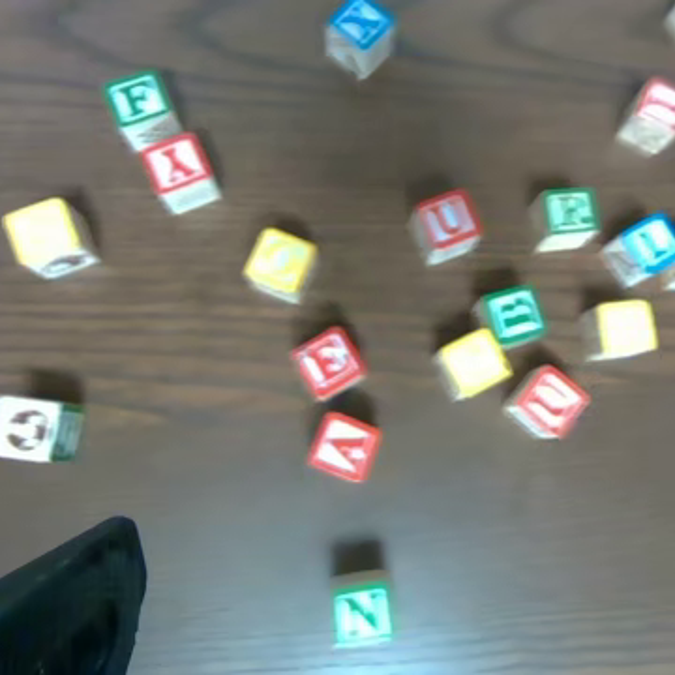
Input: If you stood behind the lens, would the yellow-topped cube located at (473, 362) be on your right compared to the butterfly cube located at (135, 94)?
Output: yes
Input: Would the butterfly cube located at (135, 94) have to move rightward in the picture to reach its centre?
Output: yes
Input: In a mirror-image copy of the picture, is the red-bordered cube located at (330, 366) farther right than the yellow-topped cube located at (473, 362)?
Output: yes
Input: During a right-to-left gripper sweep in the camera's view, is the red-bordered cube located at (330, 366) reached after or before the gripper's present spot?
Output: after
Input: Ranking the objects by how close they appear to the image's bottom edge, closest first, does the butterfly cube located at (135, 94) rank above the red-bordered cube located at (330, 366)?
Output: no
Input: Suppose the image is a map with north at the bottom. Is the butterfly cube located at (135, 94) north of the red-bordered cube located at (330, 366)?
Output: no
